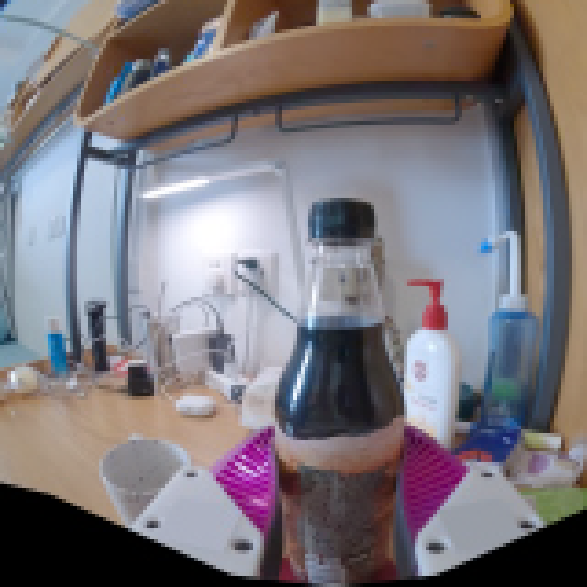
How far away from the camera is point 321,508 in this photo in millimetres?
94

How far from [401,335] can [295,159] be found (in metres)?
0.401

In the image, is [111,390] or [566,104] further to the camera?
[111,390]

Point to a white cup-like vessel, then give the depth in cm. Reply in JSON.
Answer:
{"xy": [144, 475], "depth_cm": 23.2}

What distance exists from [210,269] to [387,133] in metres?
0.459

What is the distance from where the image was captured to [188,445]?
0.359 metres

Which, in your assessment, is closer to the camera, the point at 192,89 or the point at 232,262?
the point at 192,89

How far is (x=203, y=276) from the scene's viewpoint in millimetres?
699

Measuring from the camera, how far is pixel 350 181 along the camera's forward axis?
57.2cm

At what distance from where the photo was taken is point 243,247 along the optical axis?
660 millimetres

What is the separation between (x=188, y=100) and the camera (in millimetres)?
485

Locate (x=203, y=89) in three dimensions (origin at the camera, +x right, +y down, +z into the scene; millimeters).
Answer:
(-166, -345, 452)

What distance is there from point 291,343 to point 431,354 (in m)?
0.359

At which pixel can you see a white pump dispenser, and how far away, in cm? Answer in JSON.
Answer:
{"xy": [431, 365], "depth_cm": 30.9}

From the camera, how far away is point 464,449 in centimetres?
28.8

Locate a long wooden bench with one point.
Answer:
[53,438]

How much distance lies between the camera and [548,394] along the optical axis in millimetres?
290

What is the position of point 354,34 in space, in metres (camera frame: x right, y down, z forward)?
(0.064, -0.338, 0.308)

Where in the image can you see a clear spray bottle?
(508, 346)

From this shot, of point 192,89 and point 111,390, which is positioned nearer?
point 192,89

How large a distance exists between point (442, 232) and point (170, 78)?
1.767 feet
